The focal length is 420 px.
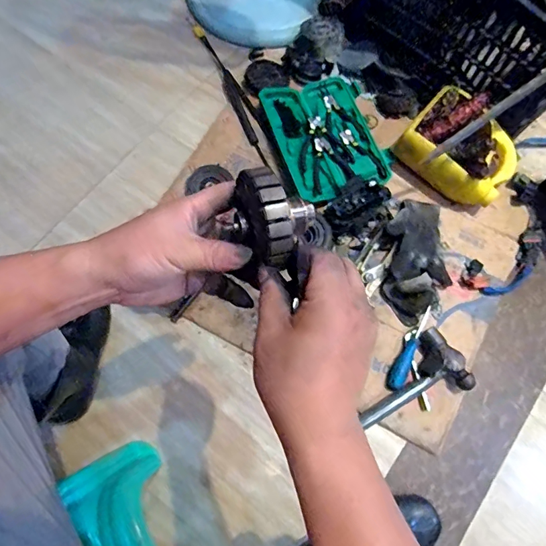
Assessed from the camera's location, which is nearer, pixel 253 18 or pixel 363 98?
pixel 363 98

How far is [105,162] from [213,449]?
0.657 metres

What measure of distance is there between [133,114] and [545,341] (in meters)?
0.991

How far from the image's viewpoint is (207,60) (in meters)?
1.045

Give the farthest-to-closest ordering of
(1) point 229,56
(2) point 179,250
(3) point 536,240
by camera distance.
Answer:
(1) point 229,56 > (3) point 536,240 > (2) point 179,250

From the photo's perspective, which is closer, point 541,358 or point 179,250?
point 179,250

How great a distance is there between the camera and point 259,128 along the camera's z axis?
94.8cm

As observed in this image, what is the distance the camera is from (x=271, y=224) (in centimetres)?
28.2

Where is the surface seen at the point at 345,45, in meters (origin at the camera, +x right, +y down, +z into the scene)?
(0.171, -0.539, 0.989)

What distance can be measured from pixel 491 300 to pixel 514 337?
0.080 metres

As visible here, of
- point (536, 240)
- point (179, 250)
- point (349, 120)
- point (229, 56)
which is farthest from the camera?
point (229, 56)

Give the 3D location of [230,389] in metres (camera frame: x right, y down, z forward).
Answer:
(-0.078, 0.212, 0.761)

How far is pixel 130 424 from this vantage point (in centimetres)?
74.8

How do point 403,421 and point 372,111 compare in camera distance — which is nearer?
point 403,421

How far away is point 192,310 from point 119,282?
502 millimetres

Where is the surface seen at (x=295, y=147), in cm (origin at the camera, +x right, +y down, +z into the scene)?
(4.9, -27.2, 90.2)

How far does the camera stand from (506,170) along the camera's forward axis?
0.867m

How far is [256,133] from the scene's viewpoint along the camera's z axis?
0.941 meters

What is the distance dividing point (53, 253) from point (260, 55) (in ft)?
3.016

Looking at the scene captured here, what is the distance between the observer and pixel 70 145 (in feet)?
3.180

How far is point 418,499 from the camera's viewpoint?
0.700m

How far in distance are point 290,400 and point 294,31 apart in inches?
41.07

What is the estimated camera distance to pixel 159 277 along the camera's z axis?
30.9 centimetres
